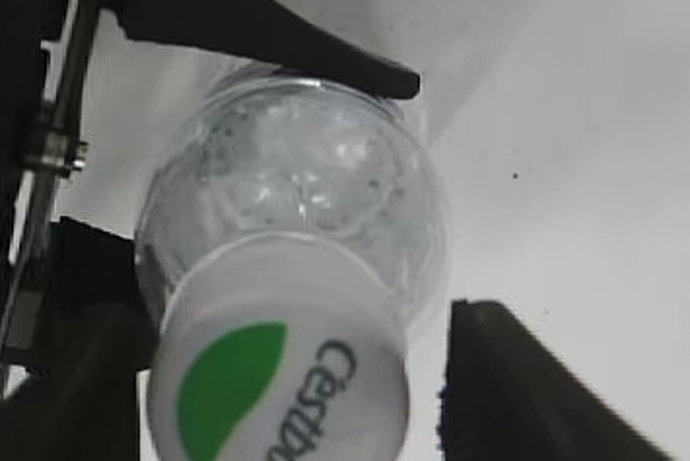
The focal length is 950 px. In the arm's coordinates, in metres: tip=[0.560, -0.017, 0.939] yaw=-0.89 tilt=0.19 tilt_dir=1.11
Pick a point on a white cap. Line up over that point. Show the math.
White cap: at (276, 405)
Where the gripper would land: (295, 376)
Offset right in the image ≈ -0.002 m
Offset up in the image ≈ 0.003 m
Image right, in the arm's axes = (cos(yaw), sin(yaw)) = (cos(-0.89), sin(-0.89)) = (0.629, -0.777)
Image up, in the arm's axes = (-sin(yaw), cos(yaw)) = (0.777, 0.629)
Move = offset right * image right + offset up * image up = -0.002 * (0.629, -0.777) + 0.003 * (0.777, 0.629) = (0.001, 0.003) m
Goal = tip + move = (0.560, -0.017) + (0.001, 0.003) = (0.561, -0.014) m
Distance to move = sqrt(0.001^2 + 0.003^2) = 0.003 m
Already lined up (within 0.02 m)? 0.003 < 0.02, so yes
